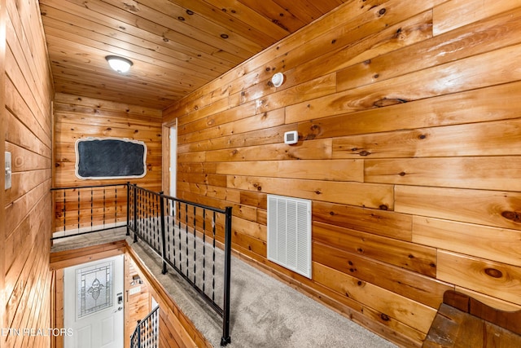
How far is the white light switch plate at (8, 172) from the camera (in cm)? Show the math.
Edges: (8, 151), (8, 189)
True span ≈ 15.5 cm
Apparent span = 189 - 151 = 38 px
Focal length ≈ 230 px
Distance = focal length × true span / apparent span = 230 × 15.5 / 38 = 93.8 cm
